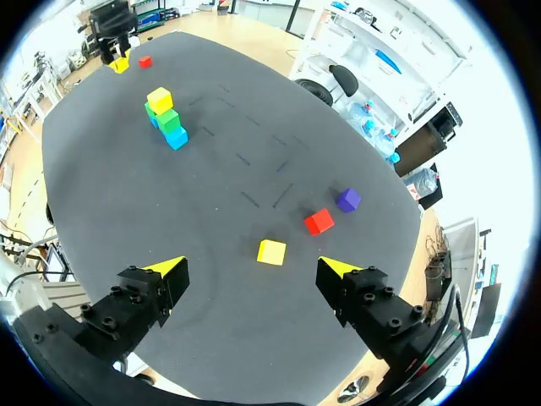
To grasp the red cube at pixel (319, 222), the gripper must open about 41mm.
A straight line from the purple cube at pixel (348, 200) to the red cube at pixel (319, 222) would be 75mm long.
